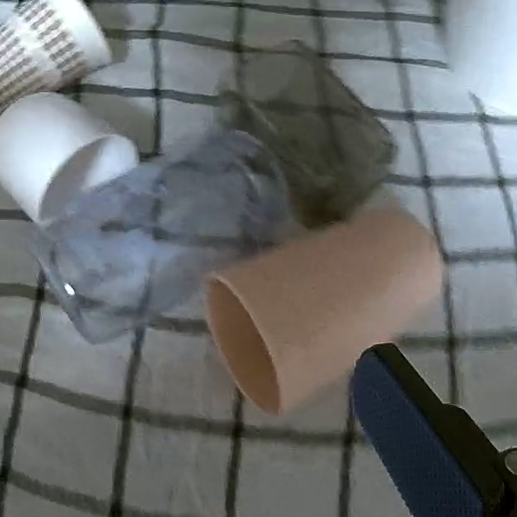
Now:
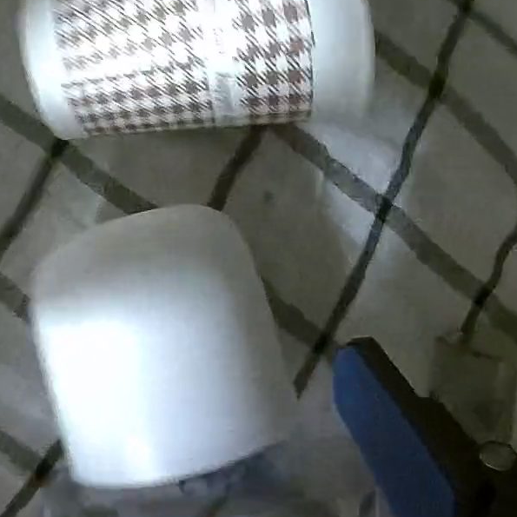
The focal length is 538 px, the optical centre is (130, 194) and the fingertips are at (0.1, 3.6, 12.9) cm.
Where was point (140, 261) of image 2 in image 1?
[27, 107]
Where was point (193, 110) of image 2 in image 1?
[36, 79]
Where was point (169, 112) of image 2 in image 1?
[24, 80]
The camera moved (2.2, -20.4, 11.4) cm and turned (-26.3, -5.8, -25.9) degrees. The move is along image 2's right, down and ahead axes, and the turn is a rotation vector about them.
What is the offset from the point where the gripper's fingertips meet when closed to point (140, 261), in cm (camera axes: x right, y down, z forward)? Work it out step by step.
Match in image 1: (27, 107)
Lens distortion: small
Without the rotation = (27, 107) rotated by (26.3, 5.8, 25.9) degrees = (187, -212)
Parallax in y = -212 - 261 = -473 px
Pixels from centre = -212 - 194 = -406 px
Depth = (focal length * move down - pixels from centre * move ahead) / parallax = (538 * (-20.4) - (-406) * 11.4) / (-473) = (-10975.2 - (-4628.4)) / (-473) = -6346.8 / (-473) = 13.4 cm
Right of the camera = (x - centre x) * depth / focal length = (140 - 130) * 13.4 / 538 = 0.2 cm
Down from the camera = (y - centre y) * depth / focal length = (261 - 194) * 13.4 / 538 = 1.7 cm
From the fingertips = (right, down, depth) - fingertips = (0.2, 1.7, 13.4) - (0.1, 3.6, 12.9) = (0.1, -1.9, 0.5) cm
Between the fingers? maybe
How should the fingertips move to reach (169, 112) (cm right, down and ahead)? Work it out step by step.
Match in image 1: (24, 80)
Lens distortion: small
Without the rotation = (24, 80) rotated by (26.3, 5.8, 25.9) degrees = (199, -253)
Parallax in y = -253 - 112 = -365 px
Pixels from centre = -253 - 194 = -447 px
Depth = (focal length * move down - pixels from centre * move ahead) / parallax = (538 * (-20.4) - (-447) * 11.4) / (-365) = (-10975.2 - (-5095.8)) / (-365) = -5879.4 / (-365) = 16.1 cm
Right of the camera = (x - centre x) * depth / focal length = (169 - 130) * 16.1 / 538 = 1.2 cm
Down from the camera = (y - centre y) * depth / focal length = (112 - 194) * 16.1 / 538 = -2.5 cm
From the fingertips = (right, down, depth) - fingertips = (1.2, -2.5, 16.1) - (0.1, 3.6, 12.9) = (1.1, -6.1, 3.2) cm
Between the fingers? no
